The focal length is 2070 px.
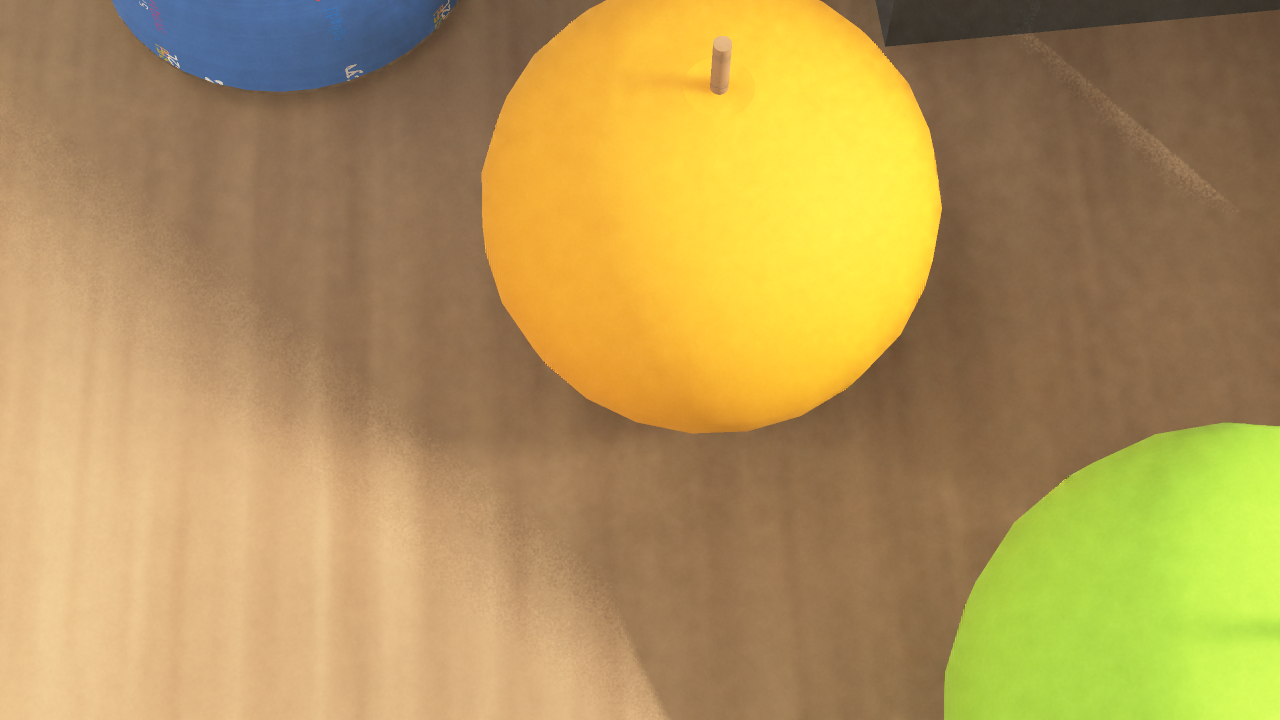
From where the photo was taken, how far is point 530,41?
35.8cm

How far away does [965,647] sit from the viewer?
26.4 centimetres

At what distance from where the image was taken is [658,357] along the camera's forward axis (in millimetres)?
284

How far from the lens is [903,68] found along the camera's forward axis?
35.7 centimetres

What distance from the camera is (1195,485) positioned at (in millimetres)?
251

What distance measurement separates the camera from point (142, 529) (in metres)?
0.318

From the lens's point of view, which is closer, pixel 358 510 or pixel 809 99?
pixel 809 99

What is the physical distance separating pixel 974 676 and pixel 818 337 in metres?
0.052

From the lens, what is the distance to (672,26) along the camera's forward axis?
286mm

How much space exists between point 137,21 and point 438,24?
1.97 inches

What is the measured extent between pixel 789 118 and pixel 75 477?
0.127 m

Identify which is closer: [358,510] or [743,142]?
[743,142]

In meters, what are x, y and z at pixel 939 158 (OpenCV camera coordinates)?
(0.051, -0.034, 0.349)

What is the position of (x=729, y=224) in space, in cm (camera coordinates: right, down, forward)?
(1.2, -1.8, 27.5)

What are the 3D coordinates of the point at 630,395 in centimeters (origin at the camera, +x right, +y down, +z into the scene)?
(-0.1, 0.5, 29.3)

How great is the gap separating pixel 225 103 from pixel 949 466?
137mm

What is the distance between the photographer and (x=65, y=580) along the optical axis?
1.030 feet

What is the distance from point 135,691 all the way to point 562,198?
9.9 cm

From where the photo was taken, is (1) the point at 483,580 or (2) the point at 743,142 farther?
(1) the point at 483,580

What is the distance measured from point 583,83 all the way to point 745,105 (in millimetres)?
23

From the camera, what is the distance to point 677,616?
0.312m
